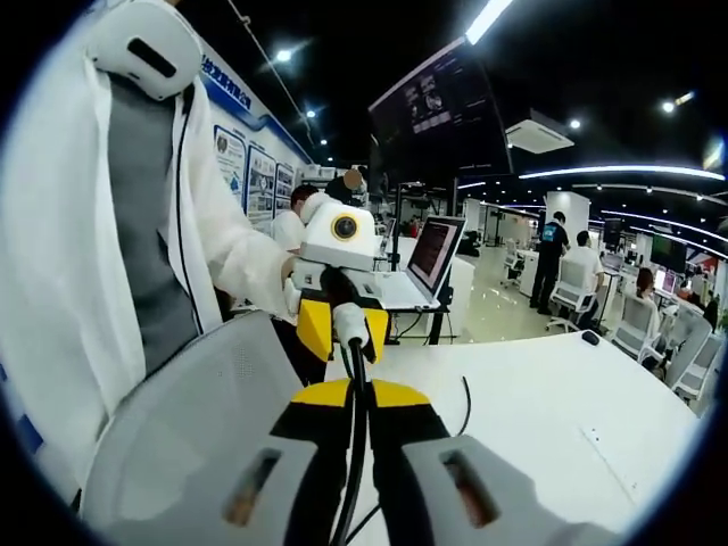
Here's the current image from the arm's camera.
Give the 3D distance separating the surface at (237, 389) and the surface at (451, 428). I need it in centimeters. 39.2 centimeters
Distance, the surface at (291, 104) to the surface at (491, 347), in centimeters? 412.7 centimeters
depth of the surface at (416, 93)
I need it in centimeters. 54.6 centimeters
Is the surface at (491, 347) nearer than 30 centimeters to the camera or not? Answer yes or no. no
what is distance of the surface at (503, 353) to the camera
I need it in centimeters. 65.0 centimeters
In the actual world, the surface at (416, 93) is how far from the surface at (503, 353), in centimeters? 84.3 centimeters
